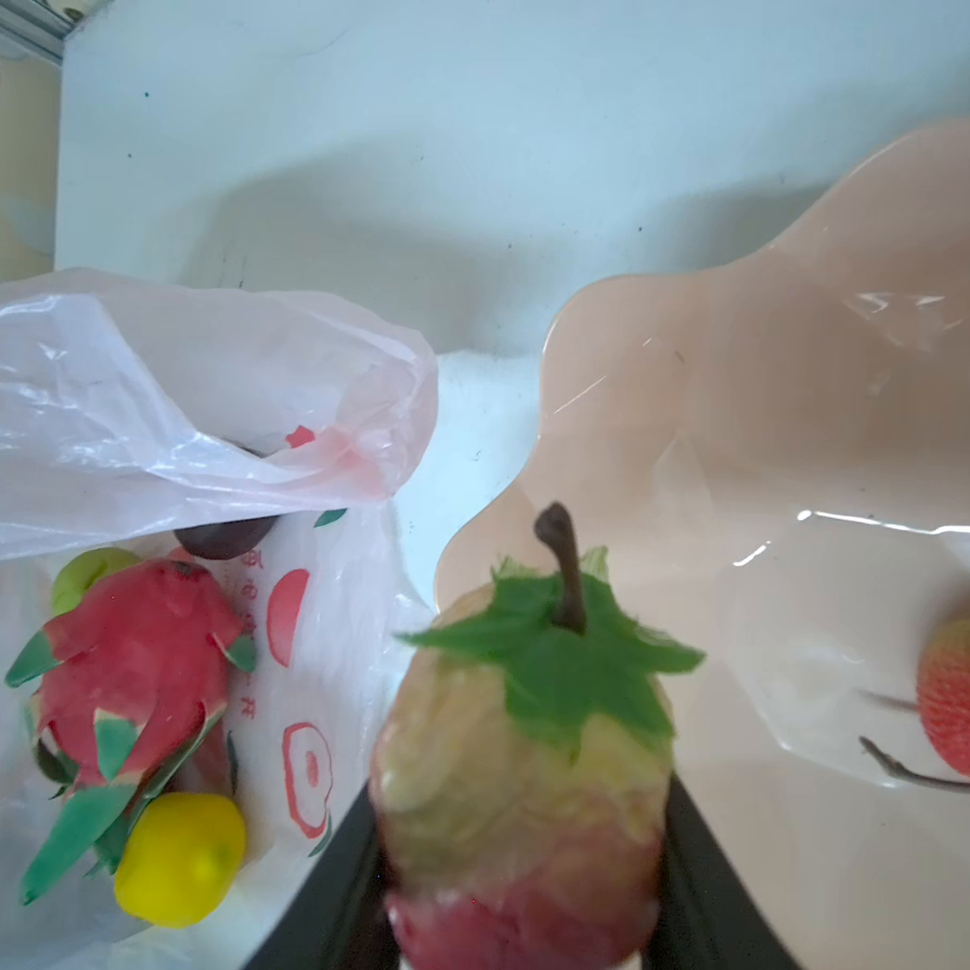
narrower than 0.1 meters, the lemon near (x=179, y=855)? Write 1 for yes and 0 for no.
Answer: 1
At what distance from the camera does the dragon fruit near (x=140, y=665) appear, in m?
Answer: 0.296
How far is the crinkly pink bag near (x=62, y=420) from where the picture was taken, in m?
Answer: 0.168
